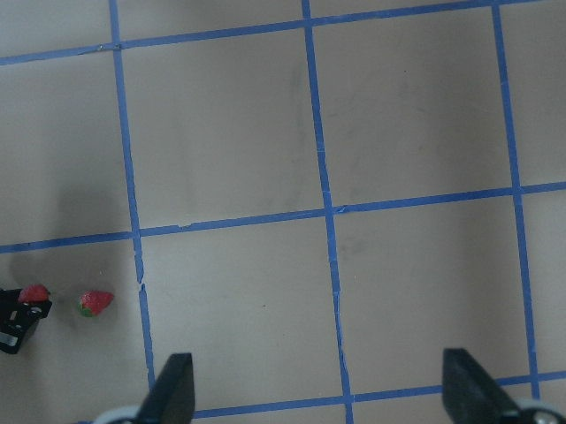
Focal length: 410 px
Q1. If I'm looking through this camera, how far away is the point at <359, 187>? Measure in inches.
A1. 20.0 inches

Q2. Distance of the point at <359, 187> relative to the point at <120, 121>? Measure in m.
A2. 0.308 meters

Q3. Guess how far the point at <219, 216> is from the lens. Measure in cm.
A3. 51.0 centimeters

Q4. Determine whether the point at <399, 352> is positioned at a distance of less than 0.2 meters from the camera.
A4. no

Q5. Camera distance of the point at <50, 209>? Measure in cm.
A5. 51.2 centimeters

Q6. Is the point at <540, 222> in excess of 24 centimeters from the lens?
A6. yes

